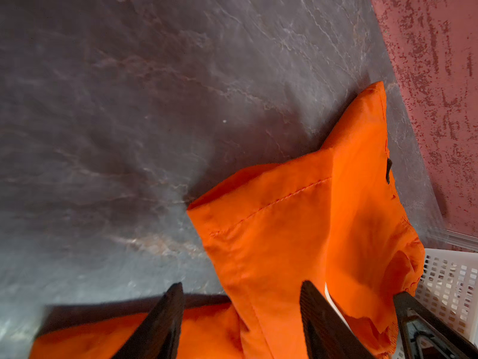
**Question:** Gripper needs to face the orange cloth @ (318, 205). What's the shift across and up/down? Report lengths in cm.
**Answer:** 5.4 cm right, 1.0 cm up

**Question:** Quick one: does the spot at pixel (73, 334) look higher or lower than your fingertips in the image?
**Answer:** lower

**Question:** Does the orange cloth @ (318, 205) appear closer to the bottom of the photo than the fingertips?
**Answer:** no

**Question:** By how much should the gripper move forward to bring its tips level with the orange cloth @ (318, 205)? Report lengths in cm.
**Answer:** 5.5 cm

